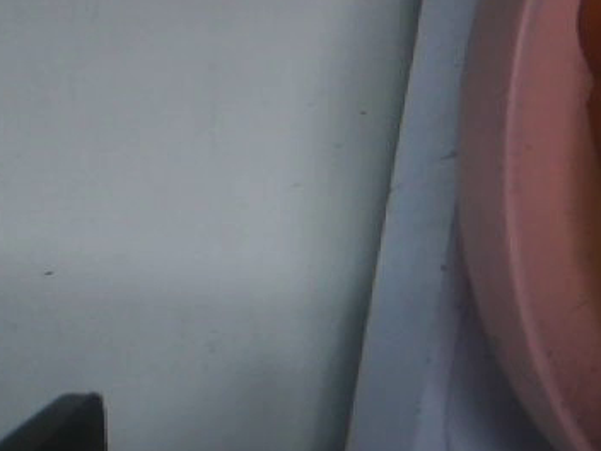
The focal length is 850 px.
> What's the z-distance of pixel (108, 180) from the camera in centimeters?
Pixel (108, 180) sits about 20.9 centimeters away.
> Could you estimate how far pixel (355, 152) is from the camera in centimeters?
24.3 centimeters from the camera.
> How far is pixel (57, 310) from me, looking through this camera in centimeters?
Roughly 20.8 centimeters from the viewpoint.
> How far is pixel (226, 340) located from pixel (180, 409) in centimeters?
approx 2.1 centimeters
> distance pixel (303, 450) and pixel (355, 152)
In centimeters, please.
Best guess: 8.7 centimeters.
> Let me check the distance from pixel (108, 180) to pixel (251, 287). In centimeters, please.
Just about 4.9 centimeters.
